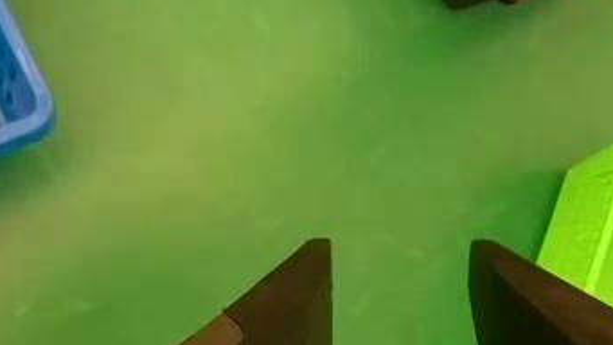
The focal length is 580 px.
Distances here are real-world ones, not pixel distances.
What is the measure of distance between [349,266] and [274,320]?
205 millimetres

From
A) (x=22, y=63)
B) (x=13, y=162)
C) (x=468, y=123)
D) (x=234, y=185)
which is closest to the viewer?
(x=22, y=63)

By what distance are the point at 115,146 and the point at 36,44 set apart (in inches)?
2.01

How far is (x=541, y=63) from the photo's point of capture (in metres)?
0.328

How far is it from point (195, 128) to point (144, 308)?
0.257 ft

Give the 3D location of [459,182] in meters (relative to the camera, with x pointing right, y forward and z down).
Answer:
(0.080, 0.301, 0.005)

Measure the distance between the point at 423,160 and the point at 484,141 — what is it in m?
0.040

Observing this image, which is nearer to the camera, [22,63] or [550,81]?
[22,63]

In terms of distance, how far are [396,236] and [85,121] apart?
0.492ft

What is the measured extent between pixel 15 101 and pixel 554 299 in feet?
0.605

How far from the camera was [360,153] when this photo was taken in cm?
28.4

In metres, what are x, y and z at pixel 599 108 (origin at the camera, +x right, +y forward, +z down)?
(0.178, 0.340, -0.039)

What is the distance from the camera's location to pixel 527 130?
0.320 meters

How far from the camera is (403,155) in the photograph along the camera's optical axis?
292 mm

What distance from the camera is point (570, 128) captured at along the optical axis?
1.084 feet

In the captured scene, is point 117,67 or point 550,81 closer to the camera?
point 117,67

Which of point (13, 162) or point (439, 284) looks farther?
point (439, 284)

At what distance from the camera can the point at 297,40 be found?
279mm

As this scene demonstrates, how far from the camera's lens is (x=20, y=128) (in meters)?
0.170

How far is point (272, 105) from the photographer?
0.891 ft

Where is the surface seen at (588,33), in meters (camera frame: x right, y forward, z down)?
(0.173, 0.344, -0.085)

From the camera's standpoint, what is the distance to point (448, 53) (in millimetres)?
307

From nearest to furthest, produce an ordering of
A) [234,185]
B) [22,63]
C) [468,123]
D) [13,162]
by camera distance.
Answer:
[22,63] < [13,162] < [234,185] < [468,123]
